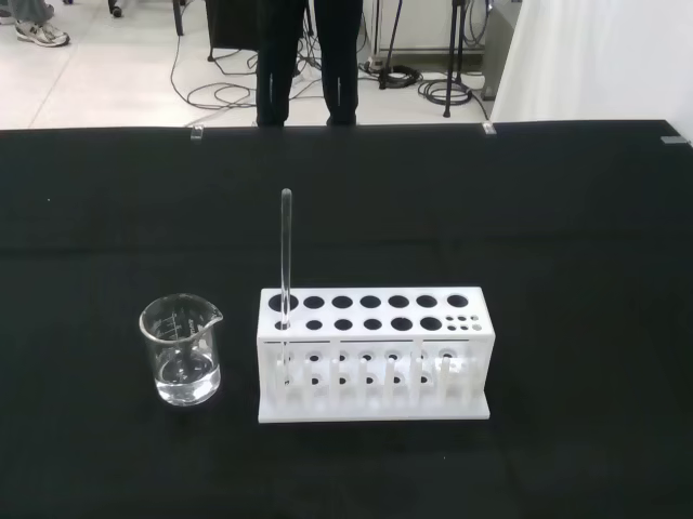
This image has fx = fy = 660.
distance from camera to the white test tube rack seen at (x=374, y=354)? In cm, please. Answer: 65.3 cm.
What is the depth value of point (x=251, y=252)? In cm, please. Answer: 86.2 cm.
Let me know the depth of point (x=404, y=70). In cm, please. Answer: 315.0 cm.
Which is closest to the camera between point (x=153, y=91) and point (x=650, y=16)? Answer: Point (x=650, y=16).
Give the range difference of point (x=352, y=31) relative to point (x=454, y=297). In cm, please. Answer: 153.4 cm.
Say how far point (x=153, y=91) is from point (x=650, y=16). In cm, please. Answer: 224.3 cm.
What depth does the camera see point (x=629, y=195) at? In cm, please. Answer: 99.7 cm.
I'm wondering how far point (x=629, y=195) is from the white test tube rack seen at (x=374, y=354). In cm, please. Answer: 55.7 cm.
